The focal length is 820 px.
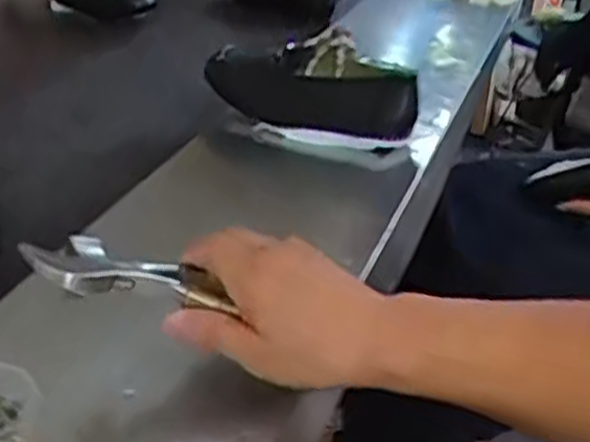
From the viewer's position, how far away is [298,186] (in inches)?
32.30

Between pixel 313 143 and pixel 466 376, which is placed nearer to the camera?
pixel 466 376

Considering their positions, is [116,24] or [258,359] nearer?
[258,359]

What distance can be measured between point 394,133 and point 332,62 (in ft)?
0.34

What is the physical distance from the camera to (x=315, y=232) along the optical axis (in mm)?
833

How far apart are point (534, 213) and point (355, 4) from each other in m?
0.63

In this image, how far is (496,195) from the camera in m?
0.93

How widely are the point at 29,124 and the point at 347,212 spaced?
14.93 inches

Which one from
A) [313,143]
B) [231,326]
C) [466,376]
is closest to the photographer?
[466,376]

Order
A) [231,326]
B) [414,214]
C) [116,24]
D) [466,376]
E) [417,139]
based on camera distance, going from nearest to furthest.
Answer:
[466,376] → [231,326] → [417,139] → [414,214] → [116,24]

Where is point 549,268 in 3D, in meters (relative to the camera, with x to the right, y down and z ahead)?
(0.294, 0.055, 0.945)

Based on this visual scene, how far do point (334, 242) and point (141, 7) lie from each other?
0.58m

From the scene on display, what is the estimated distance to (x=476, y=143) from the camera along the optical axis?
8.134ft

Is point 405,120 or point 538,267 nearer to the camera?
point 405,120

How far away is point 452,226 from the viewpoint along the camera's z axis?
3.103 feet

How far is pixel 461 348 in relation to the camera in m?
0.42

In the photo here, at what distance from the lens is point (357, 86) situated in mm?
772

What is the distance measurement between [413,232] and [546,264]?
247mm

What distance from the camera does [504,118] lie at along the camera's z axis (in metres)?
2.32

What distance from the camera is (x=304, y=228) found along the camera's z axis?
0.84 meters

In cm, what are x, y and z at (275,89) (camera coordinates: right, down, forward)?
(-1.9, -12.7, 79.1)

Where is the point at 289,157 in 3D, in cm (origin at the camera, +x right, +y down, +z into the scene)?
(-0.5, -6.2, 80.5)

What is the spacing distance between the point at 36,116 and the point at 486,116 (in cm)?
179.4
